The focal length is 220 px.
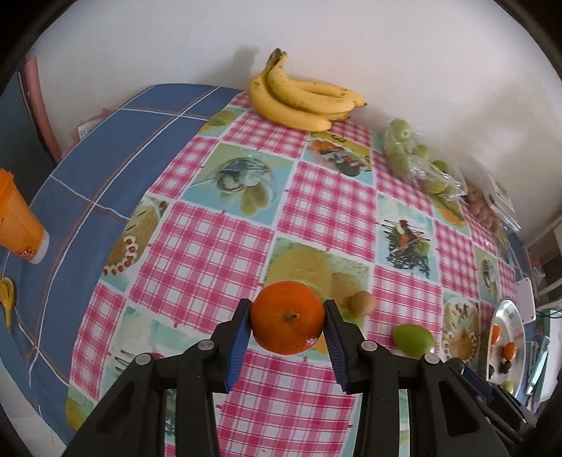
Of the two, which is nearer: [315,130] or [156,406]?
[156,406]

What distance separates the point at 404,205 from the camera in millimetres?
298

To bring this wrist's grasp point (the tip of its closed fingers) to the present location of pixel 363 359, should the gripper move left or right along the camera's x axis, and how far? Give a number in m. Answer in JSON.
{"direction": "right", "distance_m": 0.030}

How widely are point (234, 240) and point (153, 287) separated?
0.10m

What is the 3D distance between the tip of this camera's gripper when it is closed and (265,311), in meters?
0.03

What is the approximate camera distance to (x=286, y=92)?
295mm

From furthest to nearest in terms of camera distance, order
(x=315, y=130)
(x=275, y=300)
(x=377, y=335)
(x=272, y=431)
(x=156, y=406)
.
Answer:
1. (x=315, y=130)
2. (x=377, y=335)
3. (x=272, y=431)
4. (x=275, y=300)
5. (x=156, y=406)

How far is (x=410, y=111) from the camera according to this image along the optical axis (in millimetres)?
329

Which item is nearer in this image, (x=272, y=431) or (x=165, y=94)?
(x=272, y=431)

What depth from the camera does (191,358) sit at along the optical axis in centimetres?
6.6

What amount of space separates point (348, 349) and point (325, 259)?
0.16 meters

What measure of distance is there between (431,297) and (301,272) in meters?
0.19

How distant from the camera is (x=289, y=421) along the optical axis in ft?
0.49

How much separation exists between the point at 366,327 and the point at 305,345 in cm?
13.6

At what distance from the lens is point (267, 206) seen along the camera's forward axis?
0.25m

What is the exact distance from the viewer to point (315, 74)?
12.60 inches

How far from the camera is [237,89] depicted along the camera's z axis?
386mm

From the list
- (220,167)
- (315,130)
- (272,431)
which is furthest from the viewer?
(315,130)

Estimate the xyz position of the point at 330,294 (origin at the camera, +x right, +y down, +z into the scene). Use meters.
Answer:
(0.047, 0.048, 0.214)

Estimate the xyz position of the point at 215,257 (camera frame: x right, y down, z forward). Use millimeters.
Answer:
(-70, 10, 209)

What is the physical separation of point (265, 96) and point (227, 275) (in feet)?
1.00

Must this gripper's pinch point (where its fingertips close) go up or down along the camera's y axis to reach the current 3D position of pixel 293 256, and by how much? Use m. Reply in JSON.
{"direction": "up", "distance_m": 0.026}

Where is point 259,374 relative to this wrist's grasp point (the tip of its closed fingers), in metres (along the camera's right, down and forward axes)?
(-0.022, 0.078, 0.036)

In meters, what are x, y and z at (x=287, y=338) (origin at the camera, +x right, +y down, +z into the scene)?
(0.001, 0.042, 0.094)

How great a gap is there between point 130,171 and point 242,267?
0.720ft

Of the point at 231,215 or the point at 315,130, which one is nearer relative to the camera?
the point at 231,215

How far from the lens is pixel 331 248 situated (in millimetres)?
238
